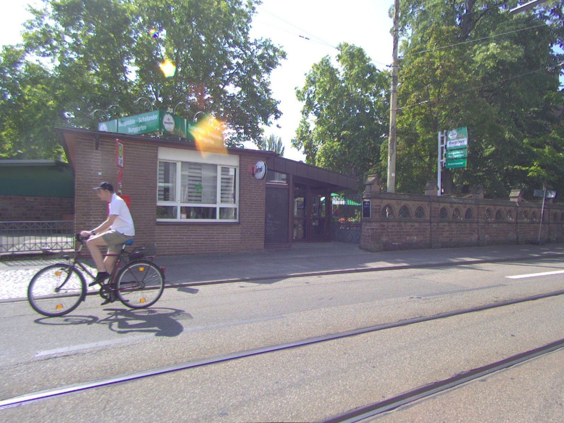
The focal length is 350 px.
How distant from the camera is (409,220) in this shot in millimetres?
14582

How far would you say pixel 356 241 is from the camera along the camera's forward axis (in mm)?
13753

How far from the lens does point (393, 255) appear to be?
12.1m

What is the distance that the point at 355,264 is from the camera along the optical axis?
32.8 ft

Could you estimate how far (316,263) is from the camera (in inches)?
393

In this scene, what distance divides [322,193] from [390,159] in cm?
323

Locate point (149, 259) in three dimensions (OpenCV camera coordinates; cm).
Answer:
(-212, 75, 557)

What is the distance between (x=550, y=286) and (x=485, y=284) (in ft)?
4.87

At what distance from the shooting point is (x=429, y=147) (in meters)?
18.0

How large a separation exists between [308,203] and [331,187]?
1281mm

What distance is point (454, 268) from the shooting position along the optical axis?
10225 mm

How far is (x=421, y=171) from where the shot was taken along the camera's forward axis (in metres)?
18.0

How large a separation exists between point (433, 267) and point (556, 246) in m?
12.2

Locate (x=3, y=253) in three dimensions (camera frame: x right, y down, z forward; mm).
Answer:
(-7239, 1039, 9092)

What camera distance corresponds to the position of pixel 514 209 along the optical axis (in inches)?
733

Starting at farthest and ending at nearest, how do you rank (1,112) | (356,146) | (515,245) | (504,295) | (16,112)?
(356,146)
(16,112)
(1,112)
(515,245)
(504,295)

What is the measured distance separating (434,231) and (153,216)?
42.8 feet

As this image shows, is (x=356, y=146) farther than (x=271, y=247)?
Yes

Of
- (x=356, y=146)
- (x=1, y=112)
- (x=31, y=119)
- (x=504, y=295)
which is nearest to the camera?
(x=504, y=295)

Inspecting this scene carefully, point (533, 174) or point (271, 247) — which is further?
point (533, 174)

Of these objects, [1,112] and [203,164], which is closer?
[203,164]

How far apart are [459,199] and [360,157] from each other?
22631 mm

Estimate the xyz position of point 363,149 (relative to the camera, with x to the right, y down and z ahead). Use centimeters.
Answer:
(893, -652, 3792)
